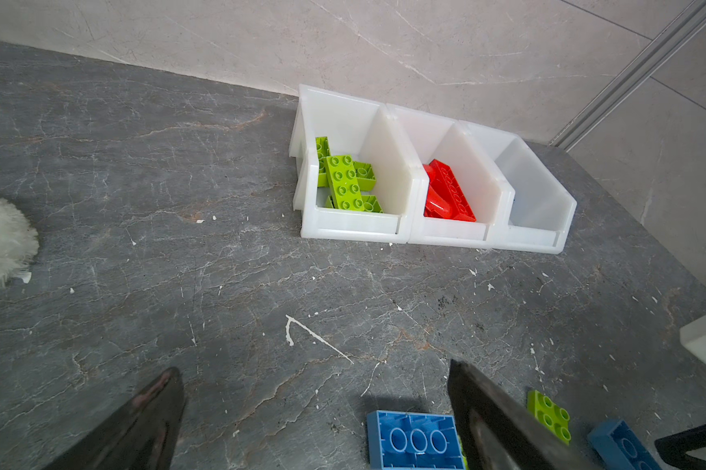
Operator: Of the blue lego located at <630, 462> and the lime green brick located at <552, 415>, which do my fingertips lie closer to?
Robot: the lime green brick
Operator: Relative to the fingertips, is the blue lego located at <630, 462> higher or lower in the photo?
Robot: lower
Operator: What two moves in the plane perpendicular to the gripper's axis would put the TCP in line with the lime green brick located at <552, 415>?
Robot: 21.1 cm to the right, then 16.2 cm down
